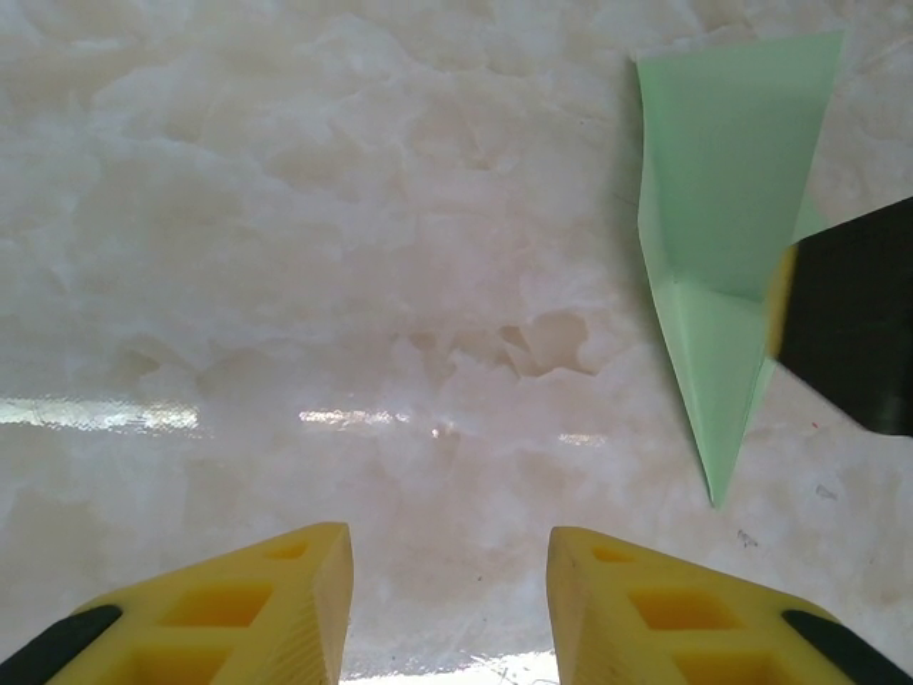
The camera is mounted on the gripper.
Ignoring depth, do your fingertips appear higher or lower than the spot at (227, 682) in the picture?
higher

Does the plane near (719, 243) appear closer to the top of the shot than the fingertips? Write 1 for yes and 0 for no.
1

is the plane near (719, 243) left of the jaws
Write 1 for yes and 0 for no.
0

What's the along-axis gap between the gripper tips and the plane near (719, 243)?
0.177 m

